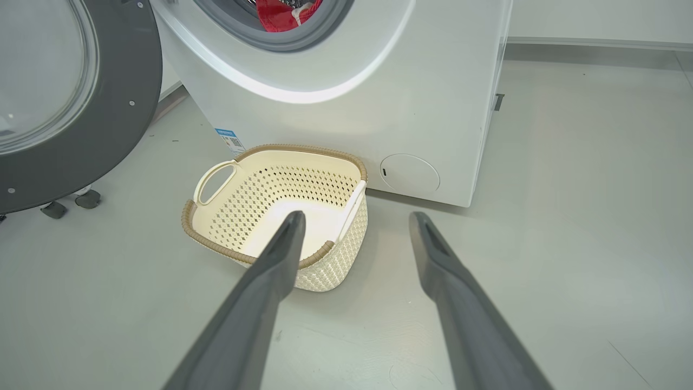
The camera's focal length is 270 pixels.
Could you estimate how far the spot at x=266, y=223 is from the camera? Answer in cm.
59.9 centimetres
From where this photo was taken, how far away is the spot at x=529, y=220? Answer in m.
0.487 metres
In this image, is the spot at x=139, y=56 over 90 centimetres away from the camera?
no
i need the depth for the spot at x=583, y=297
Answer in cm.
39.1 centimetres
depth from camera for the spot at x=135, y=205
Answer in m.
0.766 metres
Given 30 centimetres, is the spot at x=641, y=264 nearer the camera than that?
no
